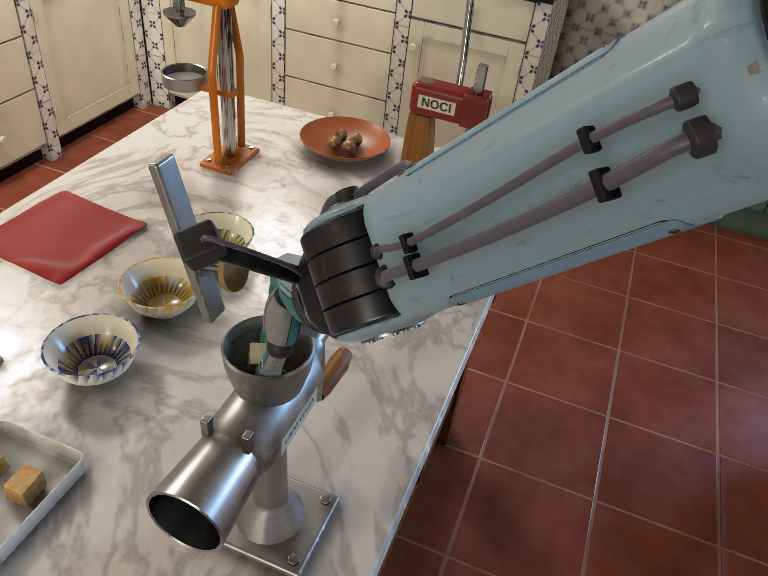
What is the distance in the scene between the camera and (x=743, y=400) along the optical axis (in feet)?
7.247

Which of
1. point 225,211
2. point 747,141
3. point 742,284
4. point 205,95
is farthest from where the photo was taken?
point 742,284

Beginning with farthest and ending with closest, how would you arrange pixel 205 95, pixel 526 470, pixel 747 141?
pixel 526 470, pixel 205 95, pixel 747 141

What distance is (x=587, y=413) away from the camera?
209.5cm

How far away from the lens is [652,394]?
218.8 cm

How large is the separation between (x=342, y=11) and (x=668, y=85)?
110.53 inches

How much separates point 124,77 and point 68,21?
0.437 meters

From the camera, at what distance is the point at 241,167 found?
1.391 meters

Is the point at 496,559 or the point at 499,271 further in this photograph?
the point at 496,559

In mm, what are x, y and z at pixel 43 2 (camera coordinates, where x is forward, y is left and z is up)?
(2628, 1322, 1109)

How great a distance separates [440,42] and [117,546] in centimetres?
241.6

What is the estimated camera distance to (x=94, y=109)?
10.035ft

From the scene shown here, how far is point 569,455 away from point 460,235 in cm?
180.9

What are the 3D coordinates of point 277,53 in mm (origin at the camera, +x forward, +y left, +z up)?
(3014, 474, 1044)

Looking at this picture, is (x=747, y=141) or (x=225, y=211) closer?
(x=747, y=141)

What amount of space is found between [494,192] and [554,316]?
2.250 m

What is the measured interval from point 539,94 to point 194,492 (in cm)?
41.3

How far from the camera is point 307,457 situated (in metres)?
0.854

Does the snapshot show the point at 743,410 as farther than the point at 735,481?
Yes

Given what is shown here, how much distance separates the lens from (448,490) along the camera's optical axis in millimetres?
1828

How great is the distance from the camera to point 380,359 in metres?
1.002

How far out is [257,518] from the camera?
2.428 feet

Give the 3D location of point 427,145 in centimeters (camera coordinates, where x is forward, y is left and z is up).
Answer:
(127.1, -8.2, 26.8)
